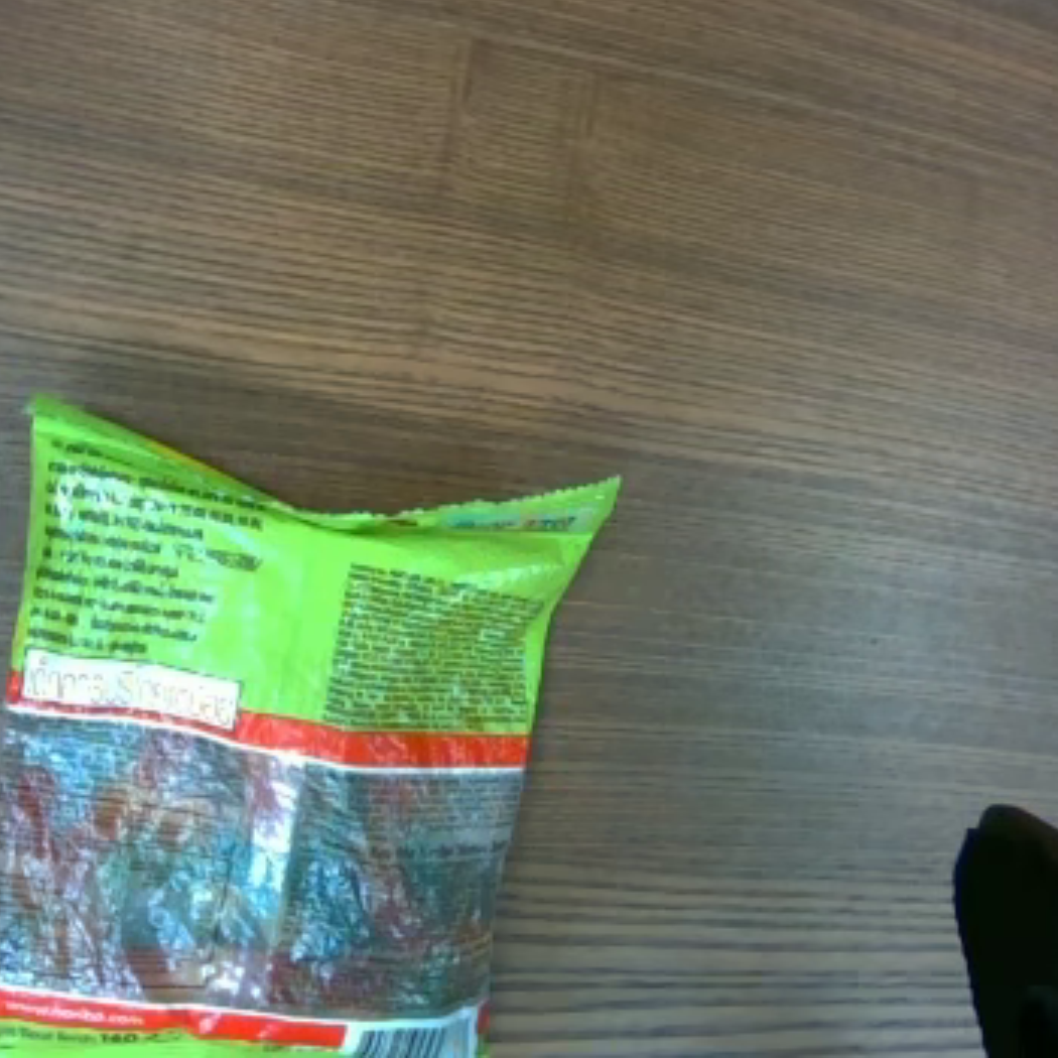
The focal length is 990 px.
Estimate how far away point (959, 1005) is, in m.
0.323
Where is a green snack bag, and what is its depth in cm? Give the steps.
Position in the image: (273, 666)
Endpoints: (7, 726), (517, 789)
Size in the image = sqrt((517 - 7)**2 + (789 - 726)**2) = 514 px
Real size ~ 12.4 cm
Distance from the camera = focal length * real size / size in the image = 990 * 12.4 / 514 = 23.9 cm
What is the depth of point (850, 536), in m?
0.303
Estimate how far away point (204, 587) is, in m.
0.225
